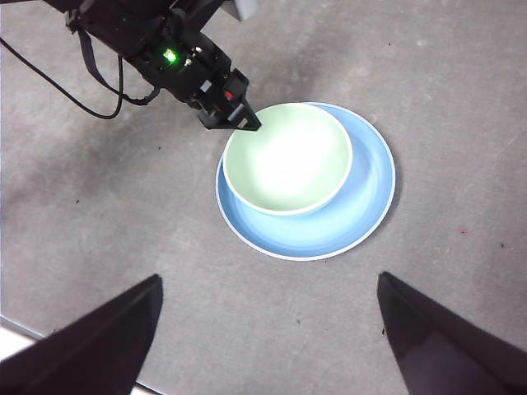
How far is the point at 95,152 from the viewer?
1.651ft

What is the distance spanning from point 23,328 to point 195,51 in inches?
13.97

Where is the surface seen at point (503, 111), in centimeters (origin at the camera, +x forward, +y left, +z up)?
(44.3, -27.7, 10.1)

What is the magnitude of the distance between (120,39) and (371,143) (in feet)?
0.919

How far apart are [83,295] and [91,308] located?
19 mm

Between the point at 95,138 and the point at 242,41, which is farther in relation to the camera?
the point at 242,41

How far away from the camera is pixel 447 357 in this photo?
0.083m

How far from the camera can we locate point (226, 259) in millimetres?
412

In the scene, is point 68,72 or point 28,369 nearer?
point 28,369

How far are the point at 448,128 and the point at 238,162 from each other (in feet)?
0.829

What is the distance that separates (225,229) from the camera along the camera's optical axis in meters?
0.427

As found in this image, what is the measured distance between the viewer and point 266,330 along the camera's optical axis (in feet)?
1.224

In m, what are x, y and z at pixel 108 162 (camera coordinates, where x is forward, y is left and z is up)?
(0.493, 0.213, 0.046)

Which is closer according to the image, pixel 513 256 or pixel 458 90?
pixel 513 256

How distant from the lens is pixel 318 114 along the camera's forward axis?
41.3 centimetres

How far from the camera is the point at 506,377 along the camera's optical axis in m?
0.067

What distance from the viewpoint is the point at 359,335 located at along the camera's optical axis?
35.9cm
